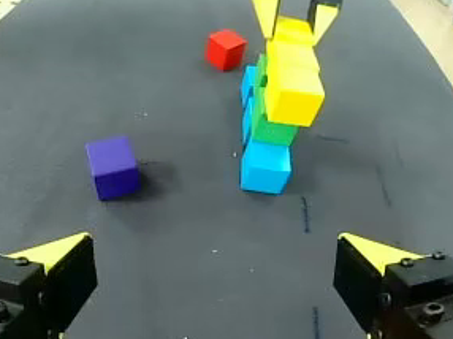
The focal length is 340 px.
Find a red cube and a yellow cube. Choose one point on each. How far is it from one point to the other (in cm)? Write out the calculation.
Red cube: pixel (225, 46), depth ≈ 34.1 cm
Yellow cube: pixel (292, 94), depth ≈ 20.5 cm
Difference across the image ≈ 7.4 cm
Depth difference = 34.1 − 20.5 = 13.6 cm
Straight-line distance = √(difference across the image² + depth difference²) = √(7.4² + 13.6²) = 15.5 cm
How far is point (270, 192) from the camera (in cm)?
25.3
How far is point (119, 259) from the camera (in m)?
0.194
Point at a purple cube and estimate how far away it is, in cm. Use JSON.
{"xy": [113, 163], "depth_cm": 21.0}
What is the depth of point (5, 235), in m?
0.182
